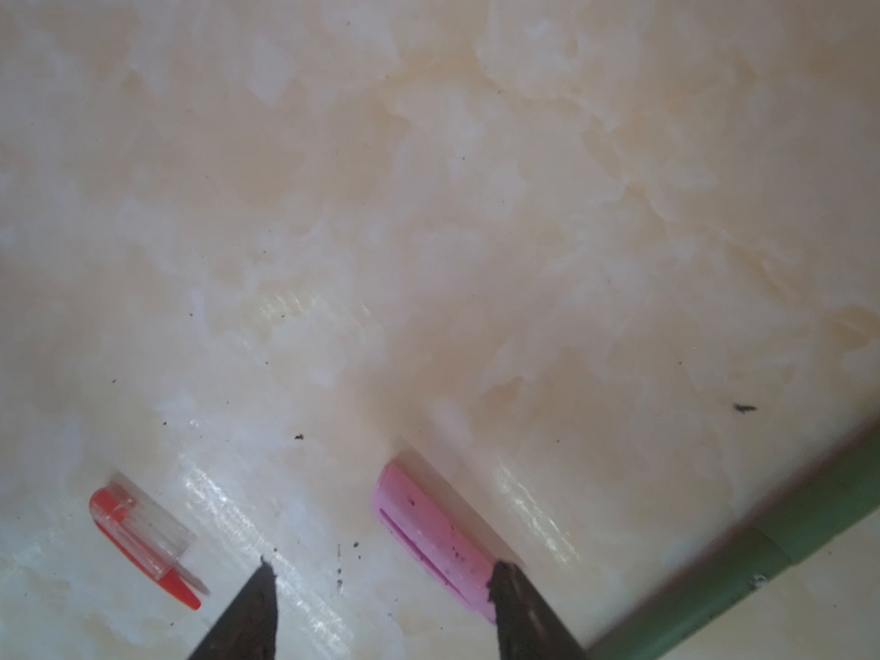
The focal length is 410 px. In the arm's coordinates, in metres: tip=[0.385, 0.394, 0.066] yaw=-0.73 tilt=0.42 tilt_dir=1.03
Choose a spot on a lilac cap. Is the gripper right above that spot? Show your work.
Lilac cap: at (429, 534)
Spot straight below the gripper: (390, 511)
Gap right in the picture ≈ 0.012 m
Gap up in the picture ≈ -0.005 m
Picture right, in the arm's axes = (cos(yaw), sin(yaw)) = (cos(-0.73), sin(-0.73)) = (0.745, -0.667)
Picture up, in the arm's axes = (-sin(yaw), cos(yaw)) = (0.667, 0.745)
Move = gap right × picture right + gap up × picture up = 0.012 × (0.745, -0.667) + (-0.005) × (0.667, 0.745) = (0.006, -0.012) m
Target = tip + move = (0.385, 0.394) + (0.006, -0.012) = (0.391, 0.382) m
Length of the move = √(0.006² + (-0.012)²) = 0.013 m
Lined up (within 0.02 m)? 0.013 < 0.02, so yes
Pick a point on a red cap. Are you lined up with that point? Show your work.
Red cap: at (142, 537)
Spot straight below the gripper: (390, 511)
Gap right in the picture ≈ -0.091 m
Gap up in the picture ≈ -0.016 m
Picture right, in the arm's axes = (cos(yaw), sin(yaw)) = (cos(-0.73), sin(-0.73)) = (0.745, -0.667)
Picture up, in the arm's axes = (-sin(yaw), cos(yaw)) = (0.667, 0.745)
Move = gap right × picture right + gap up × picture up = -0.091 × (0.745, -0.667) + (-0.016) × (0.667, 0.745) = (-0.078, 0.049) m
Target = tip + move = (0.385, 0.394) + (-0.078, 0.049) = (0.307, 0.443) m
Length of the move = √((-0.078)² + 0.049²) = 0.092 m
Lined up (within 0.02 m)? 0.092 ≥ 0.02, so no
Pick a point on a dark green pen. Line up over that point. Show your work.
Dark green pen: at (785, 543)
Spot straight below the gripper: (390, 511)
Gap right in the picture ≈ 0.117 m
Gap up in the picture ≈ -0.004 m
Picture right, in the arm's axes = (cos(yaw), sin(yaw)) = (cos(-0.73), sin(-0.73)) = (0.745, -0.667)
Picture up, in the arm's axes = (-sin(yaw), cos(yaw)) = (0.667, 0.745)
Move = gap right × picture right + gap up × picture up = 0.117 × (0.745, -0.667) + (-0.004) × (0.667, 0.745) = (0.084, -0.081) m
Target = tip + move = (0.385, 0.394) + (0.084, -0.081) = (0.469, 0.313) m
Length of the move = √(0.084² + (-0.081)²) = 0.117 m
Lined up to begin with (within 0.02 m)? 0.117 ≥ 0.02, so no
